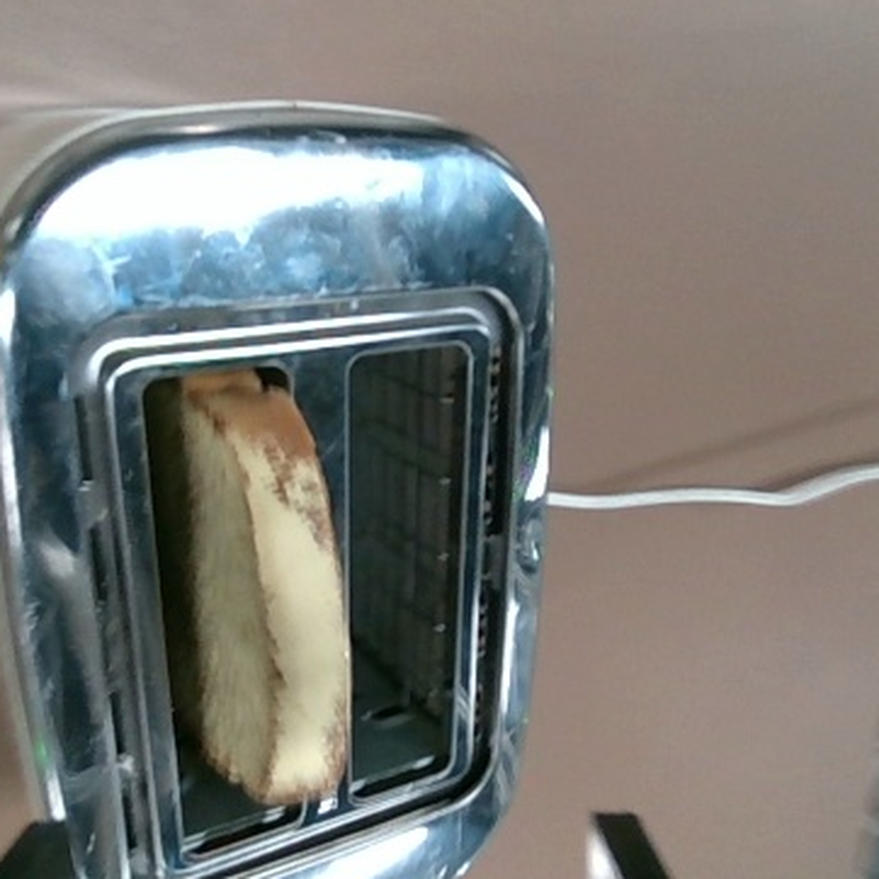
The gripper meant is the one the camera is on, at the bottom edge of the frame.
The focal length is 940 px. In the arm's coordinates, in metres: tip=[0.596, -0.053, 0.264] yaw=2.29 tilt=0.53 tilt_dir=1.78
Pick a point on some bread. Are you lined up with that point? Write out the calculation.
Bread: at (253, 593)
Where the gripper would land: (208, 649)
Offset right in the image ~ 0.006 m
Offset up in the image ~ 0.021 m
Image right, in the arm's axes = (cos(yaw), sin(yaw)) = (cos(2.29), sin(2.29)) = (-0.659, 0.752)
Image up, in the arm's axes = (-sin(yaw), cos(yaw)) = (-0.752, -0.659)
Move = offset right * image right + offset up * image up = 0.006 * (-0.659, 0.752) + 0.021 * (-0.752, -0.659) = (-0.020, -0.009) m
New position = tip + move = (0.596, -0.053) + (-0.020, -0.009) = (0.576, -0.062) m
Distance to move = sqrt((-0.020)**2 + (-0.009)**2) = 0.022 m
Lined up (within 0.02 m)? 0.022 >= 0.02, so no
